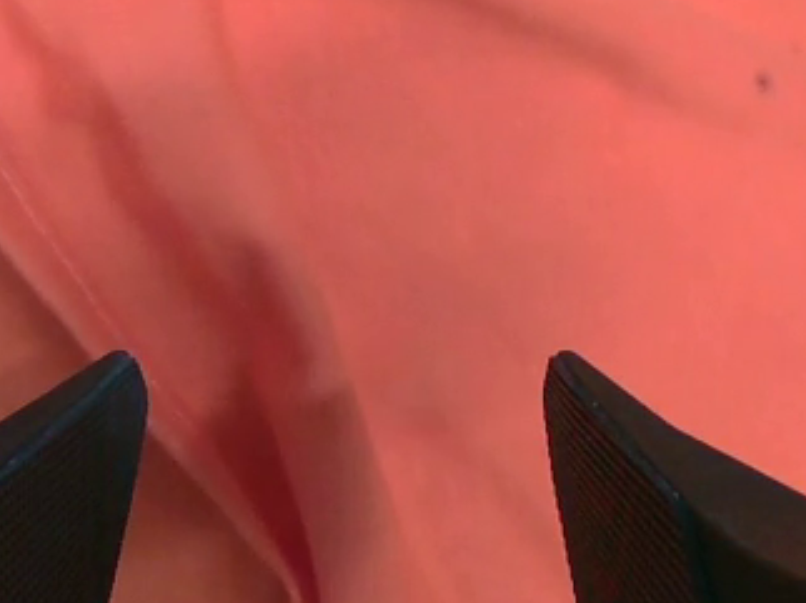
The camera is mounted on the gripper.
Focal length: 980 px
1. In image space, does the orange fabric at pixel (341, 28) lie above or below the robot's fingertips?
above
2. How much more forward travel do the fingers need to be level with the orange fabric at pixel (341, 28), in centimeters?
approx. 7.9 centimeters
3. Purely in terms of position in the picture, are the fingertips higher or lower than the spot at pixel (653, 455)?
higher
